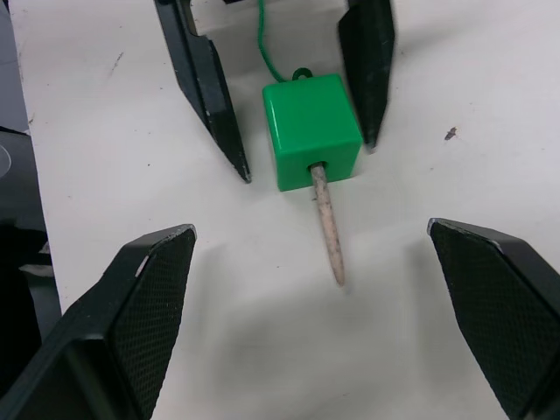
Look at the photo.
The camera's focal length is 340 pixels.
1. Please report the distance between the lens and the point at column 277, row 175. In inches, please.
4.7 inches
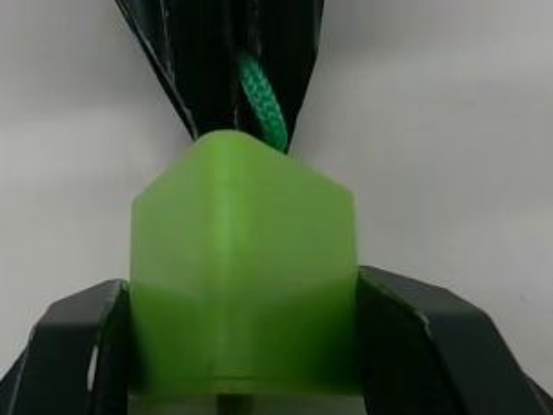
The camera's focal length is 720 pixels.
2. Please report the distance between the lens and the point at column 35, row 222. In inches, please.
4.0 inches
